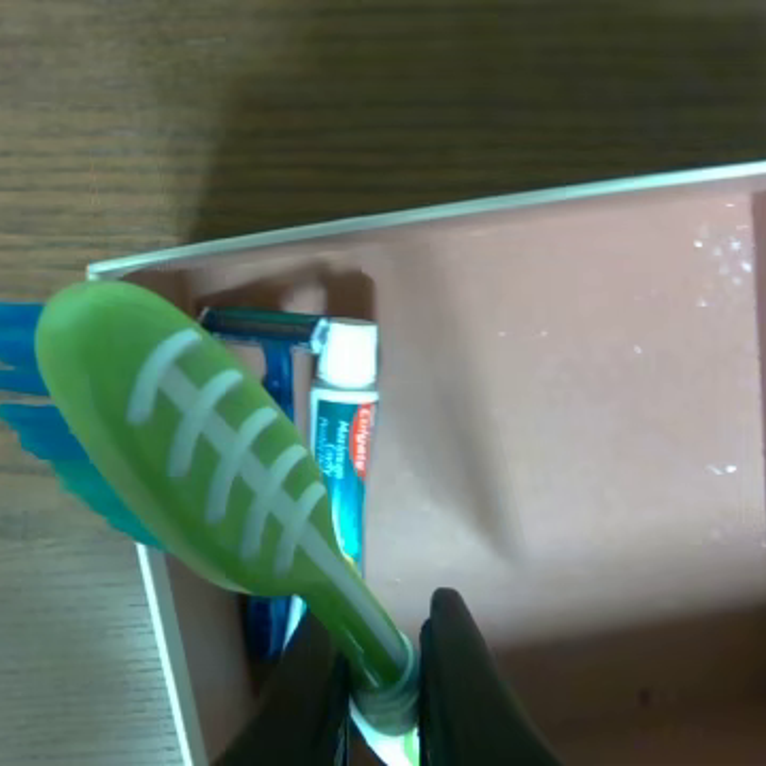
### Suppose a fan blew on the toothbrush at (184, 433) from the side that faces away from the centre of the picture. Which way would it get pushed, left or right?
Right

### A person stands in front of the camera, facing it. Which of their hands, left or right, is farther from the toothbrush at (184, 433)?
Left

